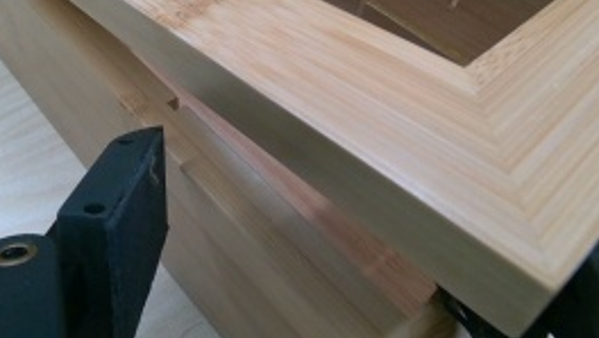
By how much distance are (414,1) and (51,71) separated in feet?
0.506

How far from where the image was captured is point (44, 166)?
18.6 centimetres

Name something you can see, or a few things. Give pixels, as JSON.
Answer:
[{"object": "lid", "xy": [402, 130]}]

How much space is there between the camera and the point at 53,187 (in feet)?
0.594

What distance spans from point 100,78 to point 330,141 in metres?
0.069

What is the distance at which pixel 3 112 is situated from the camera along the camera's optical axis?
198mm

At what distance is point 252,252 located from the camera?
93 millimetres

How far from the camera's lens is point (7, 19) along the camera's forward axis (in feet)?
0.533

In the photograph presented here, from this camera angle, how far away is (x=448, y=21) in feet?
0.702

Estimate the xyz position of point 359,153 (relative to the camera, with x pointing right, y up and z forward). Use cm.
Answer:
(0.8, 0.2, 6.5)

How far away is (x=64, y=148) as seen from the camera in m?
0.192

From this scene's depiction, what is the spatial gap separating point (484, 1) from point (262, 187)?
150 millimetres

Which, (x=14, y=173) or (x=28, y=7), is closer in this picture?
(x=28, y=7)

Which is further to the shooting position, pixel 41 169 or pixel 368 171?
pixel 41 169

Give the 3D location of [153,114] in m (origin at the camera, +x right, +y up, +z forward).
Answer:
(-0.032, 0.012, 0.103)

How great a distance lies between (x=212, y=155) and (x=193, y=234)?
0.025 m

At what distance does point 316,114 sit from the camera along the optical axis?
0.068 meters

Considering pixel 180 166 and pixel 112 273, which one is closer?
pixel 112 273
